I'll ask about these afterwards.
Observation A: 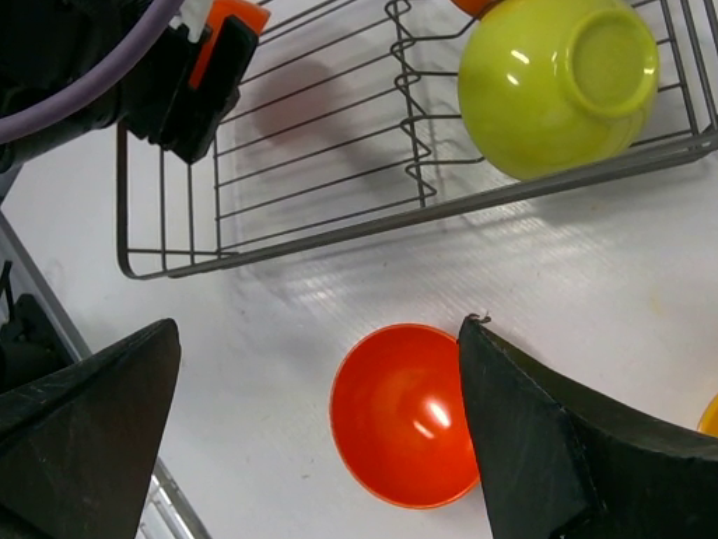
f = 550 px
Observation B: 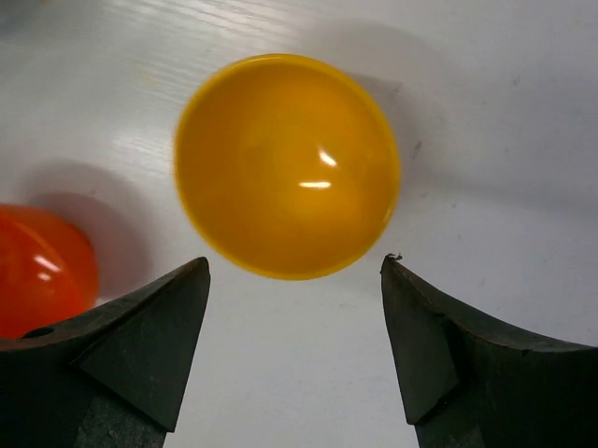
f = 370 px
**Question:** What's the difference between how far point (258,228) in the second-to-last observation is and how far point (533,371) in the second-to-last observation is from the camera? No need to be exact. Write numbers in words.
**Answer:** three hundred eighty-two millimetres

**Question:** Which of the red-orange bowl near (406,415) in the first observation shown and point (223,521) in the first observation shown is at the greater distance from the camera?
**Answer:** point (223,521) in the first observation shown

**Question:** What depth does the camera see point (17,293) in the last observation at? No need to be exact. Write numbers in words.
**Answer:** two hundred seventy-four millimetres

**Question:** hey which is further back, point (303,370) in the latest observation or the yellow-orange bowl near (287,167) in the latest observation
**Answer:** point (303,370) in the latest observation

